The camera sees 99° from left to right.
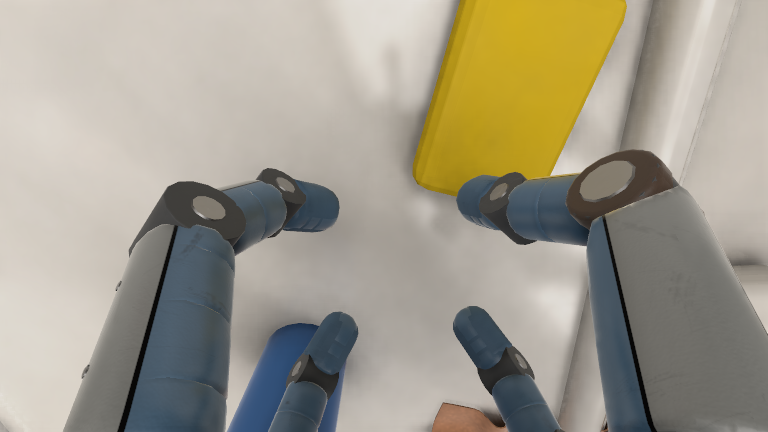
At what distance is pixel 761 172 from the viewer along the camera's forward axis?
219mm

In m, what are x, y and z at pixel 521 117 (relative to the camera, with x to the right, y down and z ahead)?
(0.072, -0.052, 0.173)

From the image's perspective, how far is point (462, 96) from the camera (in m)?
0.170

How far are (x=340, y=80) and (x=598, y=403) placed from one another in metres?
0.319

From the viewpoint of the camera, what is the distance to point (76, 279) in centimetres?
25.6

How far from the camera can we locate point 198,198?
0.284 feet

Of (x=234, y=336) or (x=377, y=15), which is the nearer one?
(x=377, y=15)

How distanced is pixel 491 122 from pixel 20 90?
27.8 centimetres

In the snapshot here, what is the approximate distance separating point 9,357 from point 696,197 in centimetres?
57.0

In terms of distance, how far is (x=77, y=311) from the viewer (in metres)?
0.269

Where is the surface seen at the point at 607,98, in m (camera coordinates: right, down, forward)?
(0.131, -0.069, 0.193)

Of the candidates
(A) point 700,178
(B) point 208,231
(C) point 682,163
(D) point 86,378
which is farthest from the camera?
(A) point 700,178

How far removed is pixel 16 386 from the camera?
30.9cm

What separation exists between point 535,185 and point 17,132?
0.303 metres

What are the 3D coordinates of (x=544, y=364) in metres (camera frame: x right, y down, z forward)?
(0.137, 0.127, 0.282)

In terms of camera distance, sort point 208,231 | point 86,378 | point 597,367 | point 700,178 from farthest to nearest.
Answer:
point 597,367 → point 700,178 → point 208,231 → point 86,378

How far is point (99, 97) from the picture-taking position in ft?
0.653

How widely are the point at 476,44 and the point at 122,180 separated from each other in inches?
9.30

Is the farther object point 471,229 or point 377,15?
point 471,229

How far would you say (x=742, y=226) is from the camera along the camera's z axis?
236 millimetres

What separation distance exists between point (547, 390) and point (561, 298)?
0.103m

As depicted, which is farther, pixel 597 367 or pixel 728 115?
pixel 597 367

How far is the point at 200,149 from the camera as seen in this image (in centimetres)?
21.1
